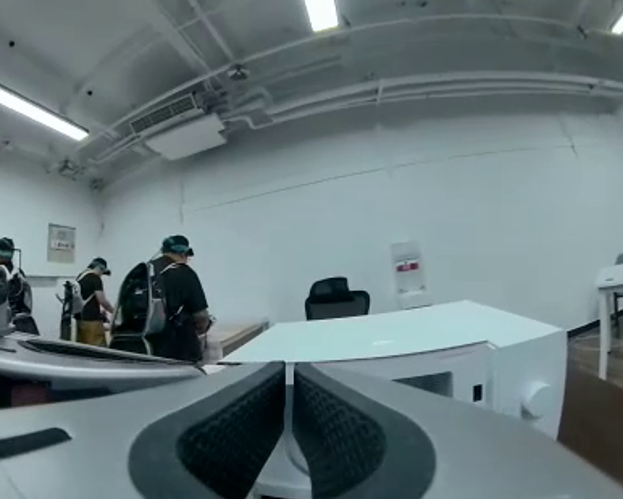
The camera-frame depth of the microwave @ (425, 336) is 12.1 inches.
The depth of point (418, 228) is 91.2 inches.
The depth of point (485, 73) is 68.7 inches.
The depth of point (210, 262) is 109.3 inches.
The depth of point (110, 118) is 91.8 inches.
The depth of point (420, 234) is 90.8 inches.
